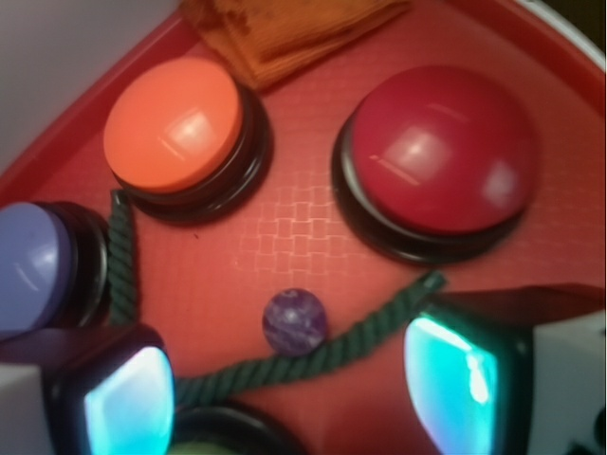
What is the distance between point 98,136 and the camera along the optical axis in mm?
196

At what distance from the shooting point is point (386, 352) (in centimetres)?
13.1

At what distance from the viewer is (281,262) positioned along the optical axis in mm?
149

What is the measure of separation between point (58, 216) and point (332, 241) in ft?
0.446

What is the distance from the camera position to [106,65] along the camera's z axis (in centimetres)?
19.1

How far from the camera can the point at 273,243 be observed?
0.152 metres

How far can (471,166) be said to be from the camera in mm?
114

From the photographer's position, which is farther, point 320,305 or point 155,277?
point 155,277

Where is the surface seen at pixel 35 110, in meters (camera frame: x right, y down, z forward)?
(-0.156, -0.075, 0.178)

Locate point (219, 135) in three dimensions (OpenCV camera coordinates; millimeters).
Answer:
(-30, -42, 136)

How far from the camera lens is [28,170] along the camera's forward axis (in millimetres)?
187

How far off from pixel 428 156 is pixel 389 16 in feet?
0.366

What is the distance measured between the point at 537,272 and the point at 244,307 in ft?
0.431

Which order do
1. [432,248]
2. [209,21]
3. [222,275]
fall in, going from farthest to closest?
[209,21] > [222,275] > [432,248]

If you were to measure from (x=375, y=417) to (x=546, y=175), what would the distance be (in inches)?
5.33

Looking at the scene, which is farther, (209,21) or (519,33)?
(209,21)

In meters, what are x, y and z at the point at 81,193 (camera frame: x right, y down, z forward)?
(-0.126, -0.023, 0.185)

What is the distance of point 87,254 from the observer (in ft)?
0.489

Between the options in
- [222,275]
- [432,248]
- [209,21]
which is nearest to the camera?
[432,248]

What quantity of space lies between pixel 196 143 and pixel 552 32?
0.196 meters

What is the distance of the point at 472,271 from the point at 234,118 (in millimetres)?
124

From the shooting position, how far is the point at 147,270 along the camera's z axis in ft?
0.524
